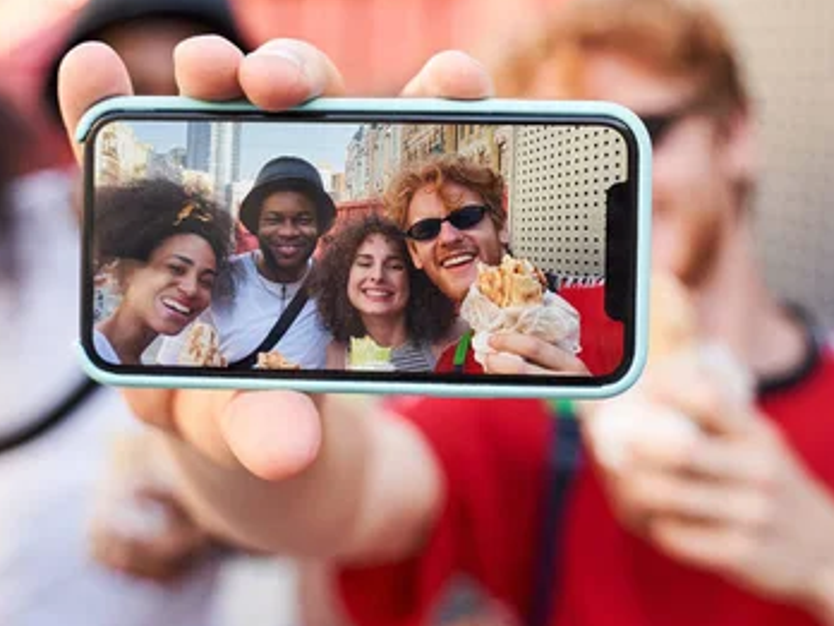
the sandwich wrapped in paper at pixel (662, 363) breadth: 7.3 cm.
